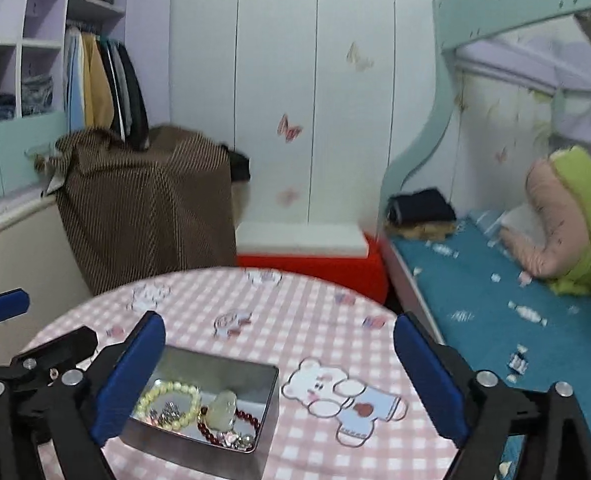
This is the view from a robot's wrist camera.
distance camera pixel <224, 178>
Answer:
Approx. 114 cm
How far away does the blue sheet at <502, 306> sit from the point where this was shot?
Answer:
Approx. 86 cm
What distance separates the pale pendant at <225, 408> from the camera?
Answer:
Approx. 26 cm
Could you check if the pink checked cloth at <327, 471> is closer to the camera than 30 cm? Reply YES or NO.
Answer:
YES
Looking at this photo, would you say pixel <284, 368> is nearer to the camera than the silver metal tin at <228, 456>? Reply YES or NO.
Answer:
NO
